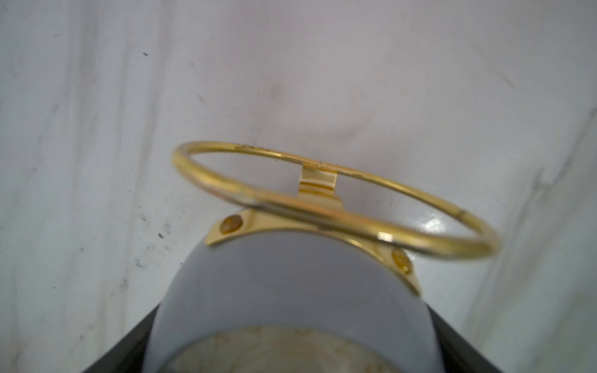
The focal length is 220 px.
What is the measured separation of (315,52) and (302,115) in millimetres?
32

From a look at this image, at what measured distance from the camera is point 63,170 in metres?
0.162

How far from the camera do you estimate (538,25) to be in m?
0.098

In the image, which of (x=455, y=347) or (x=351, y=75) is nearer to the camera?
(x=455, y=347)

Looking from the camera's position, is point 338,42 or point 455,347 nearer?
point 455,347

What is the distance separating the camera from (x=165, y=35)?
0.129m

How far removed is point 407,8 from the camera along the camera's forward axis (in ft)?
0.345

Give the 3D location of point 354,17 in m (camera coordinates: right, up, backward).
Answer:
(0.029, 0.081, -0.109)

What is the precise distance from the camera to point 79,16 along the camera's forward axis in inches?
5.47

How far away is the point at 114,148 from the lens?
150 millimetres

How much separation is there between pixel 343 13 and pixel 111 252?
0.221m

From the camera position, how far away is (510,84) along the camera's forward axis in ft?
0.339

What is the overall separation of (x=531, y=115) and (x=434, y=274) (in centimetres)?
8.6

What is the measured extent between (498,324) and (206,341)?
150 mm

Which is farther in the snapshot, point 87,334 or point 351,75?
point 87,334

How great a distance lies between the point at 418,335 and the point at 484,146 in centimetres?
9.3

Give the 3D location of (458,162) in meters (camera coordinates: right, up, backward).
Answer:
(0.081, 0.012, -0.112)

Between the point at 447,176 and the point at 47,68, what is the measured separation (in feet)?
0.914

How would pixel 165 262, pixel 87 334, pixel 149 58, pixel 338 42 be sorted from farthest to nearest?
1. pixel 87 334
2. pixel 165 262
3. pixel 149 58
4. pixel 338 42

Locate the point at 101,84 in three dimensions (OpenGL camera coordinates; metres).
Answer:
(-0.139, 0.067, -0.144)

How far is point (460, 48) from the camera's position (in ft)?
0.342

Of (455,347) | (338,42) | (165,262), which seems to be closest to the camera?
(455,347)

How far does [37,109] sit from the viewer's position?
157 mm
